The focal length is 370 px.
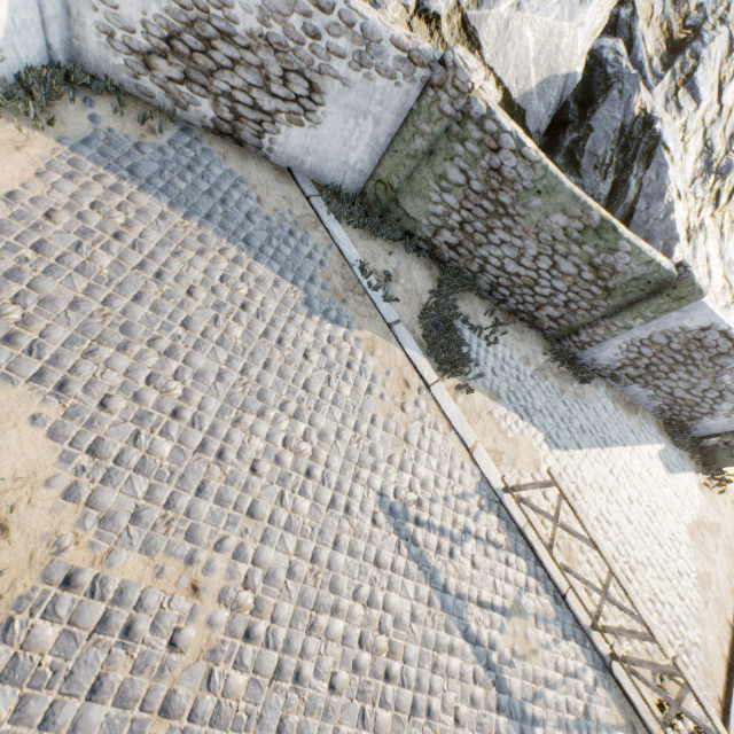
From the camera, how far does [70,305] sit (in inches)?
187

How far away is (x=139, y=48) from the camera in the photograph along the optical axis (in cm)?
588

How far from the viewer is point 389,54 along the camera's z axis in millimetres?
5805

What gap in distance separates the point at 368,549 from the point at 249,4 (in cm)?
817

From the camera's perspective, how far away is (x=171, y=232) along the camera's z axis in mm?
5832

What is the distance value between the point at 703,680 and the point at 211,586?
34.2 feet

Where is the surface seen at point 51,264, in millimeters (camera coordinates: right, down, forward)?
(-4157, -1350, 4828)

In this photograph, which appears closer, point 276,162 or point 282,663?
point 282,663

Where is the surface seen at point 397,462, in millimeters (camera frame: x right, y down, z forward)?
(514, 1621, 6211)

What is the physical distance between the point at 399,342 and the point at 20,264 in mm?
5723

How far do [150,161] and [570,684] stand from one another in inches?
444

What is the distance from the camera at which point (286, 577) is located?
187 inches

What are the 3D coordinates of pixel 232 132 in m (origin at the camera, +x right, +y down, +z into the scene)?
(-2.57, -4.47, 7.00)

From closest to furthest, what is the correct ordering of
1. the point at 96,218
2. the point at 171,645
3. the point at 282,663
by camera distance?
the point at 171,645 → the point at 282,663 → the point at 96,218

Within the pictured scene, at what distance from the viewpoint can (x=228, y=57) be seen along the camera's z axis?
5.94 m

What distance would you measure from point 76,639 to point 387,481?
4.07 m

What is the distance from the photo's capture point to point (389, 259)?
8.09 metres

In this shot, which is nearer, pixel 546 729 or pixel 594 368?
pixel 546 729

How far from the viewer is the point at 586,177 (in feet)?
28.6

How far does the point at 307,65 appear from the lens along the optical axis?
600 cm

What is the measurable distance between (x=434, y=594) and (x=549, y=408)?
525 cm

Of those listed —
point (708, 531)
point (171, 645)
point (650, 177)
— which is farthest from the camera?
point (708, 531)

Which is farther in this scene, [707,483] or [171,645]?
[707,483]
